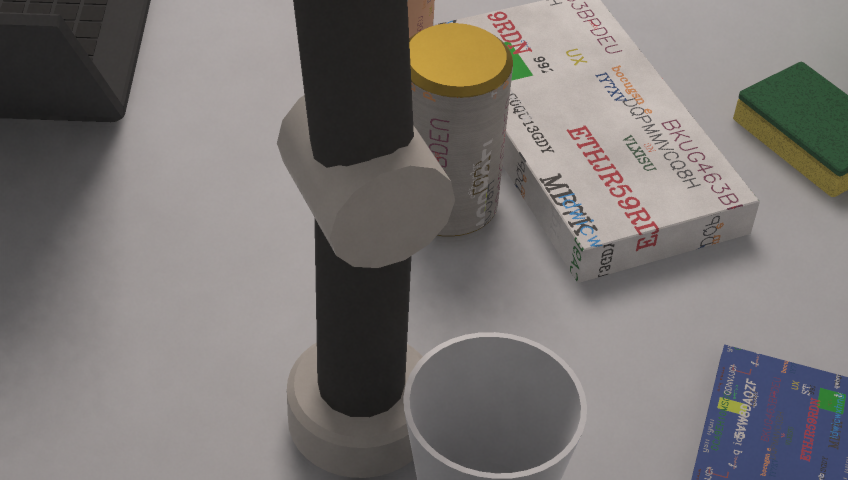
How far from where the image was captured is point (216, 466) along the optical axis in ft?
2.622

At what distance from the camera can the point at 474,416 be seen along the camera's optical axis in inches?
30.80

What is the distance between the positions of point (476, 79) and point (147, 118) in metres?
0.261

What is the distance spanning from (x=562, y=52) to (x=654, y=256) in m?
0.175

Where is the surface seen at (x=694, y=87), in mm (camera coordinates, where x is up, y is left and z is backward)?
(107, -189, -1037)

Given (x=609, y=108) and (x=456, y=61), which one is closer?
(x=456, y=61)

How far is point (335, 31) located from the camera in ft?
1.950

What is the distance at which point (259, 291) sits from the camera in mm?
888

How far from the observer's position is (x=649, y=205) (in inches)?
35.80

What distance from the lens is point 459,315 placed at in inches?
34.69

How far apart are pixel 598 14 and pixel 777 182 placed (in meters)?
0.177

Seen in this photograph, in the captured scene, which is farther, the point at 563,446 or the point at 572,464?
the point at 572,464

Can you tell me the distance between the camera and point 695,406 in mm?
841

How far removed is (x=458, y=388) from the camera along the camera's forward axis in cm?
76.6

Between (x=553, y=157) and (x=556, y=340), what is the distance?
0.423ft

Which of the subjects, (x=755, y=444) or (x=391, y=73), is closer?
(x=391, y=73)

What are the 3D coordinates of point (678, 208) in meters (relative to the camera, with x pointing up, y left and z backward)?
(0.019, -0.156, -0.909)

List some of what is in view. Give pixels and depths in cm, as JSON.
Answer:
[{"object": "sponge", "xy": [801, 123], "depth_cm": 97.5}, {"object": "can", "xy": [463, 114], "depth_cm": 84.8}]
